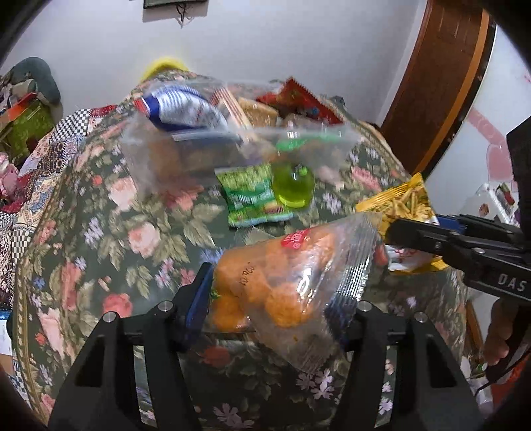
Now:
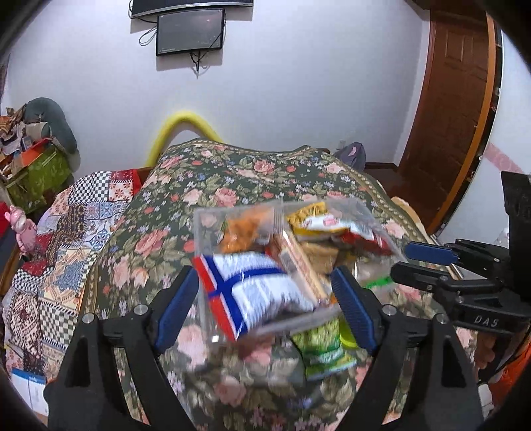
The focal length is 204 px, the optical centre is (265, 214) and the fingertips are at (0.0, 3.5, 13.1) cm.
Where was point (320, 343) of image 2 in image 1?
[245, 182]
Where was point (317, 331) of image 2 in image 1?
[245, 170]
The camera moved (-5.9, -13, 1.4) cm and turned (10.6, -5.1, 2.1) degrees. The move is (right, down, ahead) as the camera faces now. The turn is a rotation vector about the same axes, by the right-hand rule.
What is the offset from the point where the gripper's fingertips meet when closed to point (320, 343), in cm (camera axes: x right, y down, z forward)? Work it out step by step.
In image 1: (245, 182)
Lens distortion: too large to triangulate
Estimated depth ≈ 17.5 cm
Right of the camera ≈ 5.6 cm
Down from the camera ≈ 13.5 cm
Offset = (right, down, depth) - fingertips = (5.6, 13.5, 17.5) - (0.0, 3.5, 13.1) = (5.6, 10.0, 4.4) cm
Is that point where the fingertips would close? no
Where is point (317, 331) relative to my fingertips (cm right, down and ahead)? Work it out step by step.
In image 1: (245, 170)
Lens distortion: too large to triangulate
Estimated depth ≈ 18.4 cm
Right of the camera ≈ 5.4 cm
Down from the camera ≈ 12.3 cm
Offset = (right, down, depth) - fingertips = (5.4, 12.3, 18.4) - (0.0, 3.5, 13.1) = (5.4, 8.8, 5.3) cm
Is that point where the fingertips would close? no
